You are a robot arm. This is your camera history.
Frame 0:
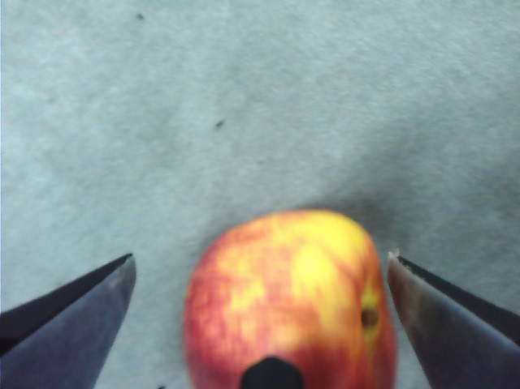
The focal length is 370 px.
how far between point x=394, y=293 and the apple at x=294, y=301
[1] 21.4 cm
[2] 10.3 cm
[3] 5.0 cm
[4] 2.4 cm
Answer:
3
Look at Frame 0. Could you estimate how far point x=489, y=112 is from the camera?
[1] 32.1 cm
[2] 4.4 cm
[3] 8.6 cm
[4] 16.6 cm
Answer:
4
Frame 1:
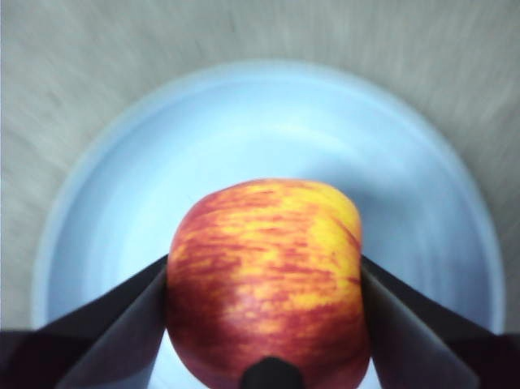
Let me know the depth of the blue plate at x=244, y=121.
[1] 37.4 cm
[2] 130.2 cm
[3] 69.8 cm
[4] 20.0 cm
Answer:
4
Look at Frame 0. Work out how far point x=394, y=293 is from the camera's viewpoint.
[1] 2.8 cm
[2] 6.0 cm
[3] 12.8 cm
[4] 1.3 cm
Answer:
3
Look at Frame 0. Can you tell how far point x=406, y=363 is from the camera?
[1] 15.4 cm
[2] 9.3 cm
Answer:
1
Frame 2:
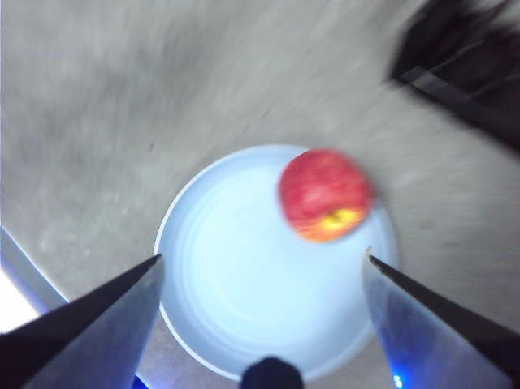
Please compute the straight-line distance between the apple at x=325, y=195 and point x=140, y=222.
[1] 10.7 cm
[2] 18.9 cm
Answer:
2
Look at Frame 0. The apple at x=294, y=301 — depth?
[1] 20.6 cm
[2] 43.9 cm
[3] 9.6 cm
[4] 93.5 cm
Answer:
3
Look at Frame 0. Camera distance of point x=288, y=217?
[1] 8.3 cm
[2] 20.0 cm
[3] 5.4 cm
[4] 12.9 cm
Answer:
4
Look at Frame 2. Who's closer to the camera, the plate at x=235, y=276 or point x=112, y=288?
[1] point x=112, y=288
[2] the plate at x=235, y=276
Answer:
1
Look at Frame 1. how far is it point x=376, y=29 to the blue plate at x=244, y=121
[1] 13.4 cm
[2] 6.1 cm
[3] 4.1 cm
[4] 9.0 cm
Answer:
4
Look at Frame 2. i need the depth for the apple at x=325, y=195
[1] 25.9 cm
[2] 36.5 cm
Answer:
1
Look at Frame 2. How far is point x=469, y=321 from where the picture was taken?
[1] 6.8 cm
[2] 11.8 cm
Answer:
1
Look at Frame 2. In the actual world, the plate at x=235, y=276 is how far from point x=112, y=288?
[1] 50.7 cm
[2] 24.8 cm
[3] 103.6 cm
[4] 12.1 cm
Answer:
2
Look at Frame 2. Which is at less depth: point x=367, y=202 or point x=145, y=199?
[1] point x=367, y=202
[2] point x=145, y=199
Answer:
1
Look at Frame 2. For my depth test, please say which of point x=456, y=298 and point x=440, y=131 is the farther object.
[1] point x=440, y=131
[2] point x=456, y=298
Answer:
1
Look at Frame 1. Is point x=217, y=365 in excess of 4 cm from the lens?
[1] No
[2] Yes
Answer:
2
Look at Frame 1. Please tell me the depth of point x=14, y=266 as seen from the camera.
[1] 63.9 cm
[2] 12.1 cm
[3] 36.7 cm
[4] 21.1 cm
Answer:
4
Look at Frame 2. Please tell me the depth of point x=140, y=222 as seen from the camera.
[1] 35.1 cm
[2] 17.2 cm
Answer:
1
